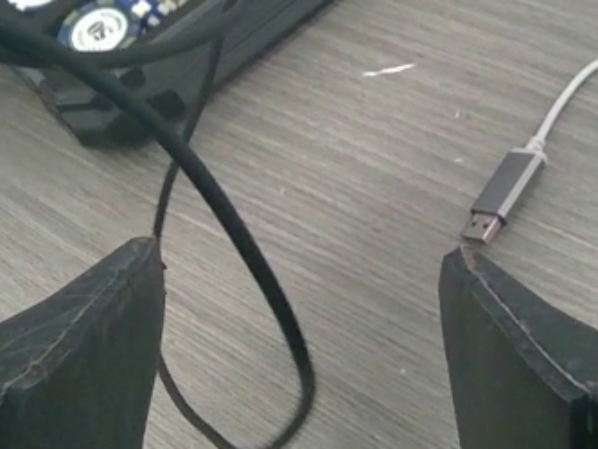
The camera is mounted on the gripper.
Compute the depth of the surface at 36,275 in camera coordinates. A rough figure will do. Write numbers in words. Thirty-five centimetres.
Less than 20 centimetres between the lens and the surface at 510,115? No.
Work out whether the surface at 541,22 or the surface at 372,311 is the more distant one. The surface at 541,22.
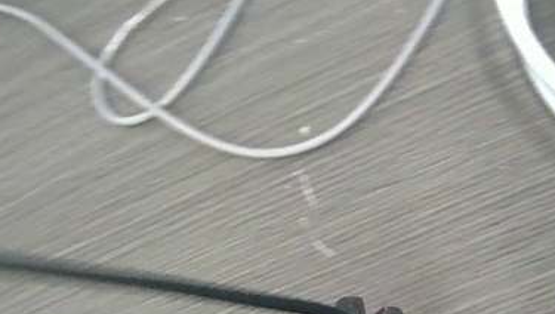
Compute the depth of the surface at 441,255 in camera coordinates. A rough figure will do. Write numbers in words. Twenty-two centimetres.
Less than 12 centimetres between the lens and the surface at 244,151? No.
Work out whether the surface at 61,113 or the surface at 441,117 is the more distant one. The surface at 61,113.
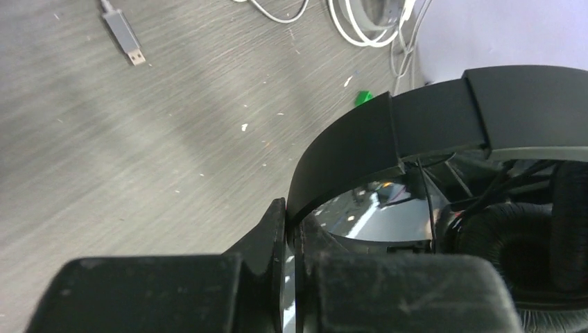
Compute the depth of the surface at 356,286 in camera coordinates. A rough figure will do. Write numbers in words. Three centimetres.
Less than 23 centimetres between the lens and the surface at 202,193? No.
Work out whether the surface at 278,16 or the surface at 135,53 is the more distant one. The surface at 278,16.
